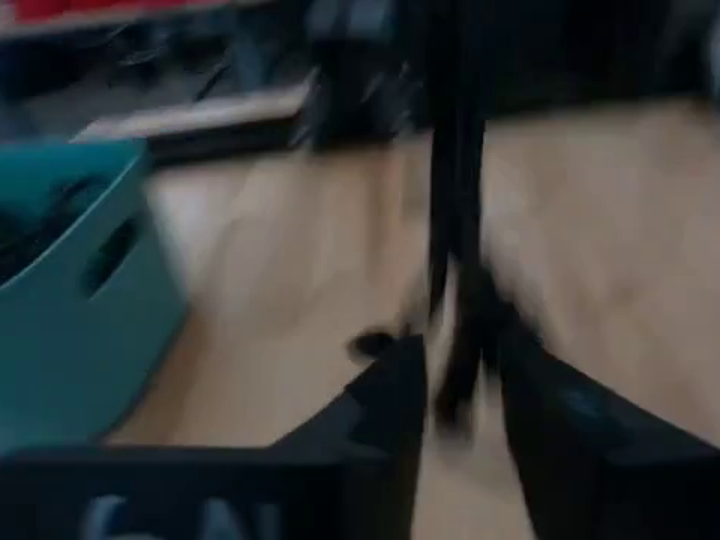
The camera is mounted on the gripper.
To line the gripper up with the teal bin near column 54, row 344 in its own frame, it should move 7 inches left and 2 inches down.
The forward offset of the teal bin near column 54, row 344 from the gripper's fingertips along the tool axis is 4 inches.
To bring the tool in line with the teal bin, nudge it left.
